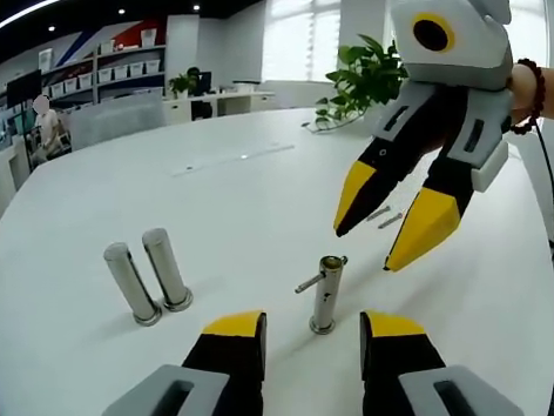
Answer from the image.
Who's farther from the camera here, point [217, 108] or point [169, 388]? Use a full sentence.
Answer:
Comparing point [169, 388] and point [217, 108], the more distant object is point [217, 108].
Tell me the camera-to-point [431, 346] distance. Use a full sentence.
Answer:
The camera sees point [431, 346] at a depth of 6.6 cm.
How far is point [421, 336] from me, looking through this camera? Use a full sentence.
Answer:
The range from the camera to point [421, 336] is 7.2 cm.
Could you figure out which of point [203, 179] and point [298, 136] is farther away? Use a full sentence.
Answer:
Comparing point [298, 136] and point [203, 179], the more distant object is point [298, 136].
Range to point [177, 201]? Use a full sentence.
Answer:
Point [177, 201] lies at roughly 33.8 cm from the camera.
